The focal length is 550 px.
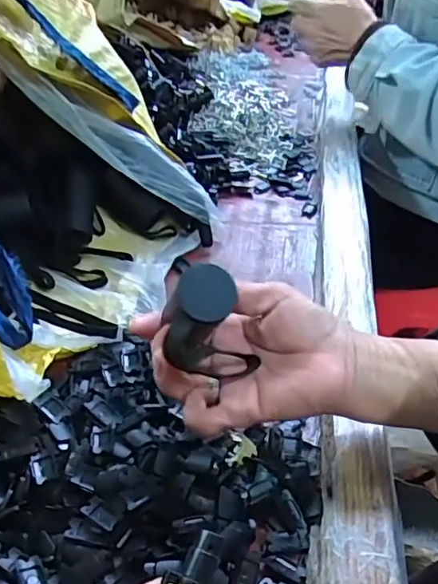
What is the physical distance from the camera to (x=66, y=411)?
13.08 inches

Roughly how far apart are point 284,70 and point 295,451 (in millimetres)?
780

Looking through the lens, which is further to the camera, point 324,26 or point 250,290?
point 324,26

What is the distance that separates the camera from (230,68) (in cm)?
92.0

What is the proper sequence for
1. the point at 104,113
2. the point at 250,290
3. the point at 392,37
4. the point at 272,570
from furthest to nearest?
1. the point at 392,37
2. the point at 104,113
3. the point at 250,290
4. the point at 272,570

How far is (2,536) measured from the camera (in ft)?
0.901

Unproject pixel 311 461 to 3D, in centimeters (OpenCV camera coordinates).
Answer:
(5.9, 10.8, 33.5)

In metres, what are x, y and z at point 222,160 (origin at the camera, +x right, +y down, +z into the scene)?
(0.004, -0.143, 0.648)

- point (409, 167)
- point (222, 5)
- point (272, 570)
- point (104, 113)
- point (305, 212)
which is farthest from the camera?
point (222, 5)

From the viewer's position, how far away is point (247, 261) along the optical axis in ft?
1.727

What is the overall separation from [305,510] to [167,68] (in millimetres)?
687

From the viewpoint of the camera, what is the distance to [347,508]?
0.974ft

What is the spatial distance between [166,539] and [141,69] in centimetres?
58.9

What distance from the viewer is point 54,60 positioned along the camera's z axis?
0.463m

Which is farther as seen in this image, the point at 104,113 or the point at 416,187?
the point at 416,187

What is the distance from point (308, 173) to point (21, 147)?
1.071ft

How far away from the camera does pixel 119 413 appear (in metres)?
0.342

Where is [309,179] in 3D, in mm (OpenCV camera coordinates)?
(106, -126, 661)

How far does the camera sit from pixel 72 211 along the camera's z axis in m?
0.496

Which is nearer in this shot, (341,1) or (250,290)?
(250,290)

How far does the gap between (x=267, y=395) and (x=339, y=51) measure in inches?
23.31

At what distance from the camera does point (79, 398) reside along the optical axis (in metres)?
0.351

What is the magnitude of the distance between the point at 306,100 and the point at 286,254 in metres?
0.417
